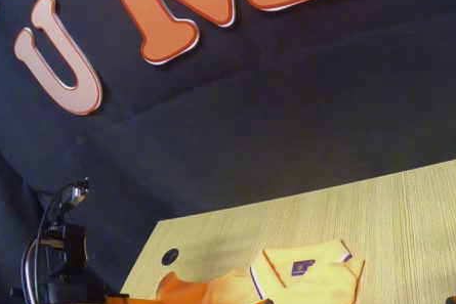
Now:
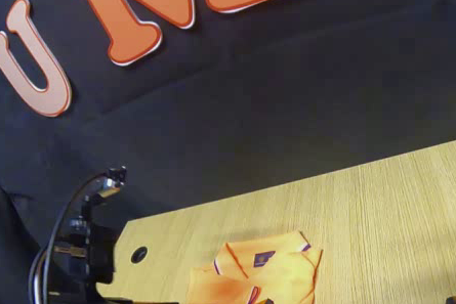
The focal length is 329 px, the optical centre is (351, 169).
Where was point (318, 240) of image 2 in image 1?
[360, 249]
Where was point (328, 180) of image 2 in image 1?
[371, 186]
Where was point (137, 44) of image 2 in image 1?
[173, 42]
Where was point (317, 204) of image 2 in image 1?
[359, 211]
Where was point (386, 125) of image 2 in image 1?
[434, 131]
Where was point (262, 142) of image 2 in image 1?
[304, 146]
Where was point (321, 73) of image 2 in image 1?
[369, 76]
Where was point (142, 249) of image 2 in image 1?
[174, 250]
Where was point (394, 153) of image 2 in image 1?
[440, 160]
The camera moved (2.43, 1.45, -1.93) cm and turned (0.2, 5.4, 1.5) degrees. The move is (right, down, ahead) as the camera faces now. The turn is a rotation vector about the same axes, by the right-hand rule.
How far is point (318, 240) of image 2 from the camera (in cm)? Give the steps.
In image 1: (360, 249)
Lens distortion: too large to triangulate
Depth by eye ~ 51.5 cm
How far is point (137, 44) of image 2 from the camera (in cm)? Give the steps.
In image 1: (173, 42)
Lens distortion: too large to triangulate
Depth by eye ~ 39.7 cm
